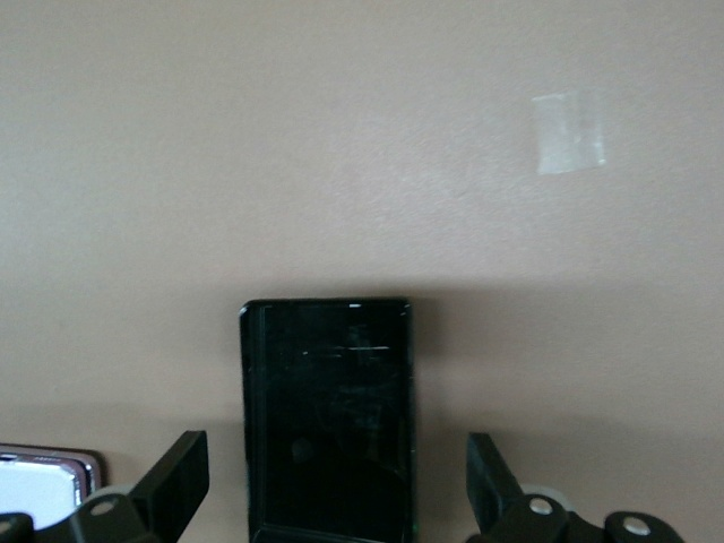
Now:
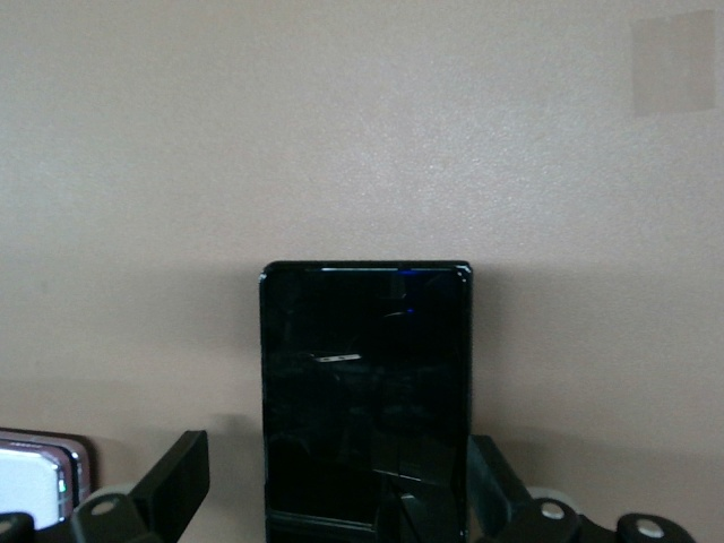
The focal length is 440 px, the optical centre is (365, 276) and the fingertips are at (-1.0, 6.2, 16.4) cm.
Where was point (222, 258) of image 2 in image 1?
[208, 297]
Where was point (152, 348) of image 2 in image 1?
[153, 374]
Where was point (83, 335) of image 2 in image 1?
[95, 365]
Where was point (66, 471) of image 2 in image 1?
[81, 480]
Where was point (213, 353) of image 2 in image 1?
[204, 376]
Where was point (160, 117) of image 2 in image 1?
[154, 182]
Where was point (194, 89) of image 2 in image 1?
[181, 160]
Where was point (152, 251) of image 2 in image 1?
[151, 293]
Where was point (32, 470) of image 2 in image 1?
[53, 480]
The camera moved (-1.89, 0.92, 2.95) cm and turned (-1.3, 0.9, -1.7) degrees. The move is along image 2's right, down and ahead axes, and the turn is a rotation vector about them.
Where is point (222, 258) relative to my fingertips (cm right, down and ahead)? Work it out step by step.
Match in image 1: (208, 297)
Lens distortion: small
Corrected for the turn = (208, 297) rotated by (1.3, -0.9, 1.7) degrees = (200, 282)
Disparity in y = 282 − 258 = 24 px
Pixels from centre = 282 − 276 = 6 px
Depth = (focal length × move down − pixels from centre × move ahead) ÷ disparity = (440 × 0.92 − 6 × 2.95) ÷ 24 = (404.8 − 17.7) ÷ 24 = 387.1 ÷ 24 = 16.1 cm
Right of the camera = (x − centre x) × depth ÷ focal length = (222 − 365) × 16.1 ÷ 440 = -5.2 cm
Down from the camera = (y − centre y) × depth ÷ focal length = (258 − 276) × 16.1 ÷ 440 = -0.7 cm
From the fingertips = (right, down, depth) − fingertips = (-5.2, -0.7, 16.1) − (-1.0, 6.2, 16.4) = (-4.2, -6.9, -0.3) cm
Would closing now pinch that exact spot? no
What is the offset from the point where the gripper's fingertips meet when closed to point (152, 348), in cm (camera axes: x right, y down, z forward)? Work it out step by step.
Match in image 1: (153, 374)
Lens distortion: small
Corrected for the turn = (153, 374) rotated by (1.3, -0.9, 1.7) degrees = (143, 358)
Disparity in y = 358 − 348 = 10 px
Pixels from centre = 358 − 276 = 82 px
Depth = (focal length × move down − pixels from centre × move ahead) ÷ disparity = (440 × 0.92 − 82 × 2.95) ÷ 10 = (404.8 − 241.9) ÷ 10 = 162.9 ÷ 10 = 16.3 cm
Right of the camera = (x − centre x) × depth ÷ focal length = (152 − 365) × 16.3 ÷ 440 = -7.9 cm
Down from the camera = (y − centre y) × depth ÷ focal length = (348 − 276) × 16.3 ÷ 440 = 2.7 cm
From the fingertips = (right, down, depth) − fingertips = (-7.9, 2.7, 16.3) − (-1.0, 6.2, 16.4) = (-6.9, -3.5, -0.1) cm
Would closing now pinch that exact spot? no
